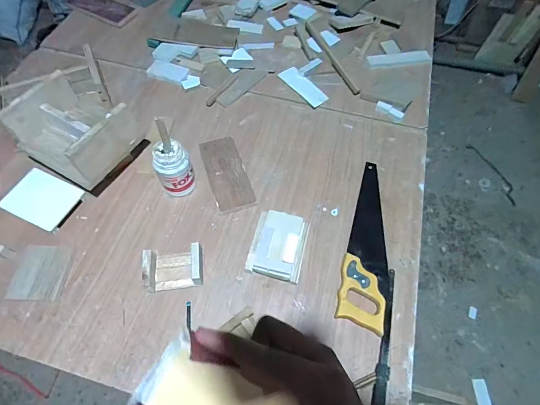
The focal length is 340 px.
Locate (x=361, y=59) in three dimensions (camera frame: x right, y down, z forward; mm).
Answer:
(277, -430, 1021)

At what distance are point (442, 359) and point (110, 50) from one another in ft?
5.255

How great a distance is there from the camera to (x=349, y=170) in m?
0.846

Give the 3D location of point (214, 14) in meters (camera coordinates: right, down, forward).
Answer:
(-0.181, -0.613, 1.106)

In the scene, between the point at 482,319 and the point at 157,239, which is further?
the point at 482,319

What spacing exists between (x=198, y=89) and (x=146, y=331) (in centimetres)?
65.3

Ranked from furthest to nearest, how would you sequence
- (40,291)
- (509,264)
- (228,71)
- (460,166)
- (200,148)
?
(460,166) > (509,264) > (228,71) > (200,148) > (40,291)

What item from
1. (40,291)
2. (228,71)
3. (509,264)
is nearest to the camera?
(40,291)

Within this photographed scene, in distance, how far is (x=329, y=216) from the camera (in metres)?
0.786

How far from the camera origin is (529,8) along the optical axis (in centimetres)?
162.2

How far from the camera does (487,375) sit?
1288 mm

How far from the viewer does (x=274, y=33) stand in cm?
107.7

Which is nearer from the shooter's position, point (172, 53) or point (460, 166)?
point (172, 53)

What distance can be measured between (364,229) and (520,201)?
1.338m

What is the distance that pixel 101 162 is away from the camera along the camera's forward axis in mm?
732

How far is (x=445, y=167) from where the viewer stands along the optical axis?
1677 mm

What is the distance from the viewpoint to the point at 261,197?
798 mm

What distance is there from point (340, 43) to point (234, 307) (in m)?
0.851

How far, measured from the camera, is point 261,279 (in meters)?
0.717

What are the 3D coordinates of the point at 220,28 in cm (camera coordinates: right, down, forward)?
(-15.6, -55.1, 107.4)

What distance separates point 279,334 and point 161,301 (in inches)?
20.14

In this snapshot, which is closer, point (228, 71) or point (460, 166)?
point (228, 71)

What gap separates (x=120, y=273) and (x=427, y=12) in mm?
1222
